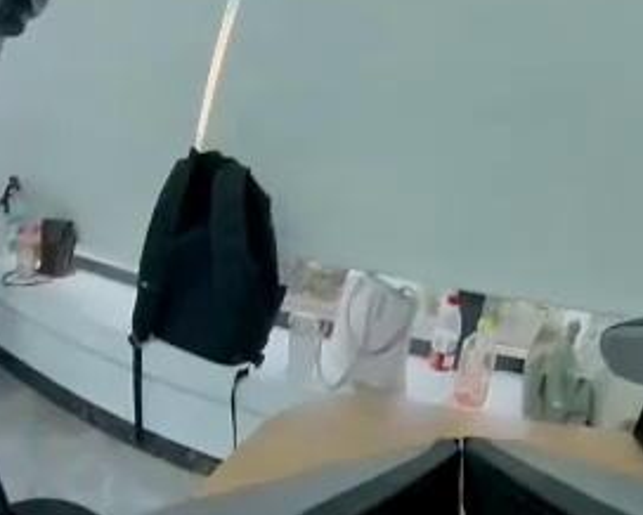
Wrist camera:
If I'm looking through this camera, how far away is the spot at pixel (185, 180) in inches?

33.6

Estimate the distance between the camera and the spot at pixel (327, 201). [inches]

37.2

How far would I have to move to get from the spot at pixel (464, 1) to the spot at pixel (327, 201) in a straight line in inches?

25.4

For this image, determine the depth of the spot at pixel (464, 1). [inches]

30.1

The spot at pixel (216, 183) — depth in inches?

31.4

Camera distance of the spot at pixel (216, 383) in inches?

35.2

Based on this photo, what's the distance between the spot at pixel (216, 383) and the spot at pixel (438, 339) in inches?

22.0

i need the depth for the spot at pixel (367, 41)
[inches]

34.2

